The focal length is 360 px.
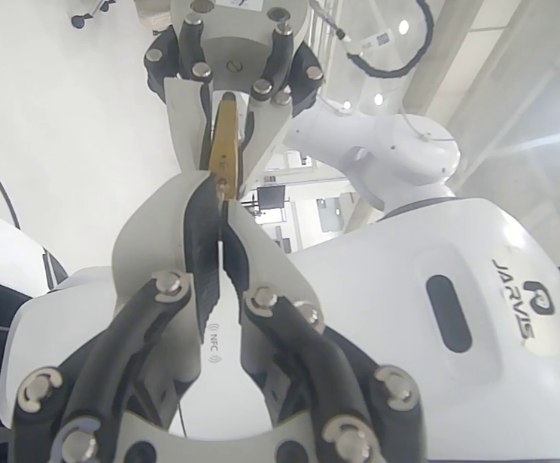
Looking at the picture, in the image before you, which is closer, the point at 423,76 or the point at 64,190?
the point at 64,190

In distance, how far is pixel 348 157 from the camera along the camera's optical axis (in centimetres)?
56.0

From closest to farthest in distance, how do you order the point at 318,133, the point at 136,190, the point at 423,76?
the point at 318,133 → the point at 136,190 → the point at 423,76

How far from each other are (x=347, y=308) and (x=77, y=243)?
160.1 cm

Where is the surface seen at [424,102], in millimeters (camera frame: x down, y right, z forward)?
(-1930, 2152, 5531)

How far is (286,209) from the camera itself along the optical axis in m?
5.94

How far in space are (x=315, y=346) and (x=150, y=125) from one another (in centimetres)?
320.7

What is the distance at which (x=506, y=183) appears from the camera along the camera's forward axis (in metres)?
4.91

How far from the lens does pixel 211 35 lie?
0.16 meters

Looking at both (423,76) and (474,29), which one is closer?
(474,29)

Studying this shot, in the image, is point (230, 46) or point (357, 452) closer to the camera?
point (357, 452)

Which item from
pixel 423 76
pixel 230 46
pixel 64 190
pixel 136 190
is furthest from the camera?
pixel 423 76

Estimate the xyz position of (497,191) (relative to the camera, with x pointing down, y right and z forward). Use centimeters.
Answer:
(-52.8, 286.1, 506.5)

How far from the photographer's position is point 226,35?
6.41 inches

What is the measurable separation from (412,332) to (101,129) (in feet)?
6.74

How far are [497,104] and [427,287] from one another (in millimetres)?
5516

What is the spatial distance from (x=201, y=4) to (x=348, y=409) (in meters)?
0.18

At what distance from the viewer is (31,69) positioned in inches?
49.97

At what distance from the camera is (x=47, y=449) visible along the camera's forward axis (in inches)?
2.38

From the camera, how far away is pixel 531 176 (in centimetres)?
458.9

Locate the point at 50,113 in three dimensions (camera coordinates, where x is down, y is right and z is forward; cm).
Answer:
(-50.7, -98.7, 139.8)

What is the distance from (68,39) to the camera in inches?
61.57

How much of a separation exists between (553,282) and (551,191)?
193.15 inches
